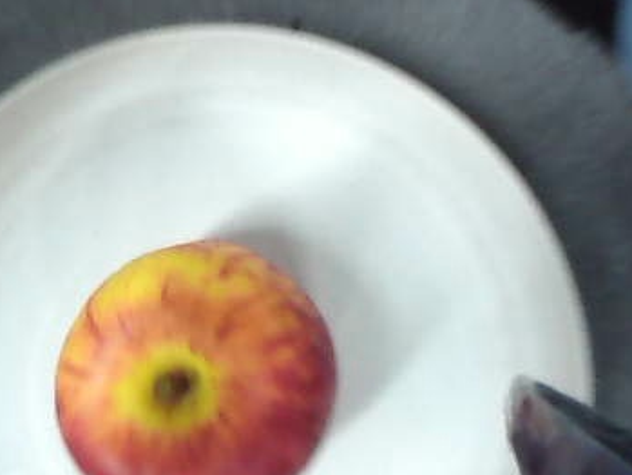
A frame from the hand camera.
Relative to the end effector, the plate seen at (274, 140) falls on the right.
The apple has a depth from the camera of 17.7 cm.
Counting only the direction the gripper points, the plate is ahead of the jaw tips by 12.1 cm.
